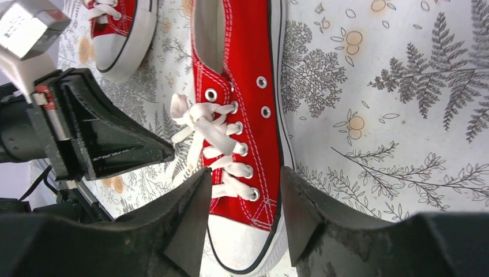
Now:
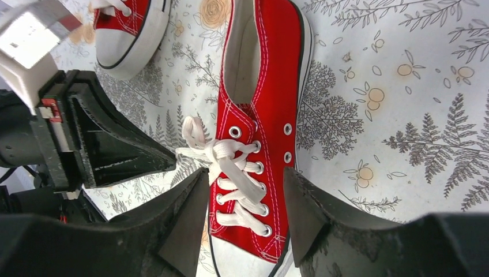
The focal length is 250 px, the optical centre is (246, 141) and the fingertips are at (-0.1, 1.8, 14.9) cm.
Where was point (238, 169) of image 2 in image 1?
[218, 132]
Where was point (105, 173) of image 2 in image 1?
[106, 166]
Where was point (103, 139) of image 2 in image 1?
[100, 130]
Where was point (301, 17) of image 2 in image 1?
out of view
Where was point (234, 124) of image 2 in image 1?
[209, 87]
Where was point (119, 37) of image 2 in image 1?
[112, 40]
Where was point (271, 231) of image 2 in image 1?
[259, 194]
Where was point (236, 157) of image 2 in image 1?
[214, 119]
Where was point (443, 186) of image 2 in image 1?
[442, 118]
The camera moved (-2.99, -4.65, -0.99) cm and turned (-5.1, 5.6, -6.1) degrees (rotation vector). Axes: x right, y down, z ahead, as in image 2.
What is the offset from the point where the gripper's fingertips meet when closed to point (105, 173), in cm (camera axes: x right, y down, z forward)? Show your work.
In image 1: (106, 166)
Lens distortion: small
Without the rotation = (106, 166) rotated by (5.1, -5.6, 6.1) degrees = (72, 127)
Shift in y = 127 - 173 = -46 px
Pixels from centre = 127 - 141 = -14 px
Depth = (focal length · move down - pixels from centre · move ahead) / shift = (250 · (-4.65) - (-14) · (-0.99)) / (-46) = (-1162.5 - 13.86) / (-46) = -1176.36 / (-46) = 25.6 cm
Right of the camera ≈ -14.6 cm
Down from the camera ≈ 3.3 cm
Offset = (right, down, depth) - fingertips = (-14.6, 3.3, 25.6) - (-0.1, 1.8, 14.9) = (-14.5, 1.5, 10.7) cm
Between the fingers? no
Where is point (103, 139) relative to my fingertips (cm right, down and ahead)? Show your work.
In image 1: (100, 130)
Lens distortion: small
Without the rotation = (100, 130) rotated by (5.1, -5.6, 6.1) degrees = (67, 88)
Shift in y = 88 - 139 = -51 px
Pixels from centre = 88 - 141 = -53 px
Depth = (focal length · move down - pixels from centre · move ahead) / shift = (250 · (-4.65) - (-53) · (-0.99)) / (-51) = (-1162.5 - 52.47) / (-51) = -1214.97 / (-51) = 23.8 cm
Right of the camera = (x - centre x) · depth / focal length = (103 - 246) · 23.8 / 250 = -13.6 cm
Down from the camera = (y - centre y) · depth / focal length = (139 - 141) · 23.8 / 250 = -0.2 cm
Offset = (right, down, depth) - fingertips = (-13.6, -0.2, 23.8) - (-0.1, 1.8, 14.9) = (-13.5, -2.0, 8.9) cm
Between the fingers? no
